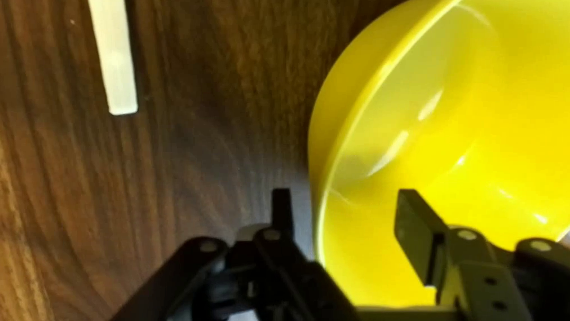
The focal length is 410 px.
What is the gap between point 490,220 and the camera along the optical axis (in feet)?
0.80

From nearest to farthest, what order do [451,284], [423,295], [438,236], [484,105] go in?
[451,284] < [438,236] < [423,295] < [484,105]

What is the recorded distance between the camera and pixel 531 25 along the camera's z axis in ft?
0.65

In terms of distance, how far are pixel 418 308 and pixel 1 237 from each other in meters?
0.17

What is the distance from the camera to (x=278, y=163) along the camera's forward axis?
20.9 centimetres

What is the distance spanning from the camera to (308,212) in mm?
235

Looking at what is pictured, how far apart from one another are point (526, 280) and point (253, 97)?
0.12 metres

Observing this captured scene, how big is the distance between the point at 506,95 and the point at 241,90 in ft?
0.48

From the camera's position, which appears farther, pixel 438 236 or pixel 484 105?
pixel 484 105

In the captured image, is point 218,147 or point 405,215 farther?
point 218,147

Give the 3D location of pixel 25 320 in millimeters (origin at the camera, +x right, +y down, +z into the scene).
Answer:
(-125, 77, 192)

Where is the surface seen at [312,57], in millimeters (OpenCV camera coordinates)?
(12, -46, 188)

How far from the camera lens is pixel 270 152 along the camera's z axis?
20.3cm

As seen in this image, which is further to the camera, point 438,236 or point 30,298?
point 30,298

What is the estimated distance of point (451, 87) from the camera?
0.23m

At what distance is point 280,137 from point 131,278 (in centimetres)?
10.4

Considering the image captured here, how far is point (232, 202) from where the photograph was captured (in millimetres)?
208

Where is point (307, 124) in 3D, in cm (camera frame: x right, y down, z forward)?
(1.1, -1.7, 20.4)

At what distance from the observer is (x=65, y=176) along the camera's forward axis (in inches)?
6.56

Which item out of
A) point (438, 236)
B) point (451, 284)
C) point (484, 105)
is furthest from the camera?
point (484, 105)

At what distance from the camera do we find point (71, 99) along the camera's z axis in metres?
0.15

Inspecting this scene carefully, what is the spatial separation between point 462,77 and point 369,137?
0.06m

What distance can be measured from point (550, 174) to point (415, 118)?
0.08m
